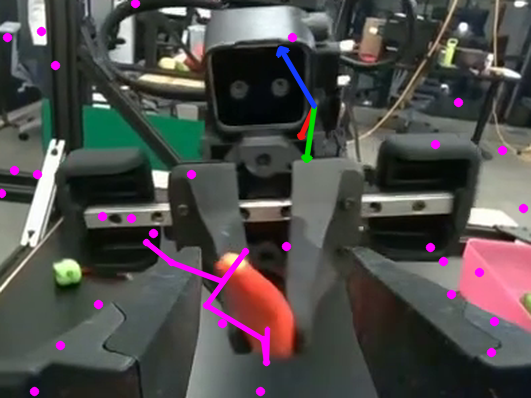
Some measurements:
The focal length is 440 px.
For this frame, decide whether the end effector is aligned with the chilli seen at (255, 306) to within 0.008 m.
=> no
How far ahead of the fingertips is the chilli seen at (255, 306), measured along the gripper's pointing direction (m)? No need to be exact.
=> 0.01
